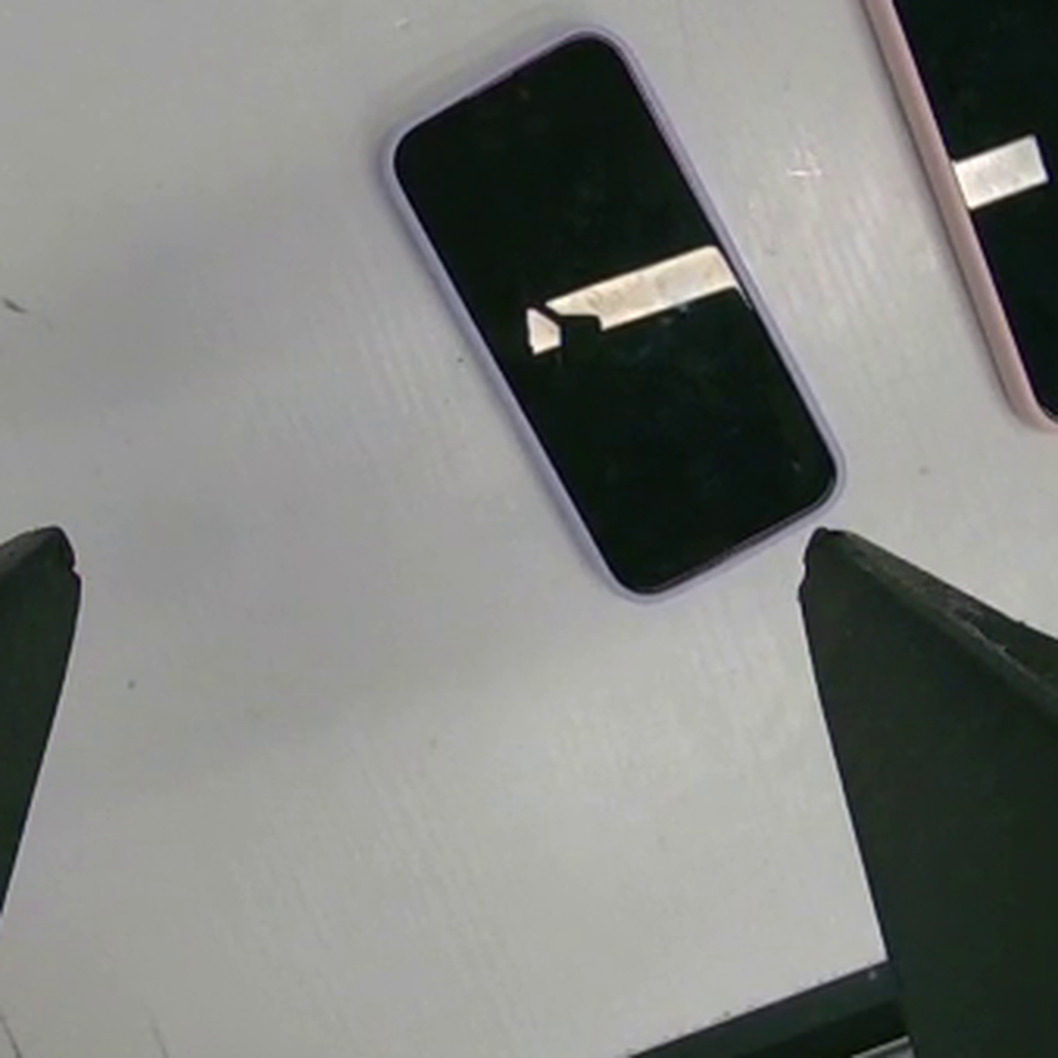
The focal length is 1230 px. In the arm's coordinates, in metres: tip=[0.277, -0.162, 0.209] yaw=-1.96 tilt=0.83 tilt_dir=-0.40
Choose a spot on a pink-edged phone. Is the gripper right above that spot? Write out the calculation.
Pink-edged phone: at (1028, 39)
Where the gripper would land: (437, 440)
Offset right in the picture ≈ 0.161 m
Offset up in the picture ≈ 0.109 m
Picture right, in the arm's axes = (cos(yaw), sin(yaw)) = (cos(-1.96), sin(-1.96)) = (-0.379, -0.925)
Picture up, in the arm's axes = (-sin(yaw), cos(yaw)) = (0.925, -0.379)
Move = offset right × picture right + offset up × picture up = 0.161 × (-0.379, -0.925) + 0.109 × (0.925, -0.379) = (0.040, -0.190) m
New position = tip + move = (0.277, -0.162) + (0.040, -0.190) = (0.317, -0.352) m
Length of the move = √(0.040² + (-0.190)²) = 0.194 m
Lined up (within 0.02 m)? 0.194 ≥ 0.02, so no
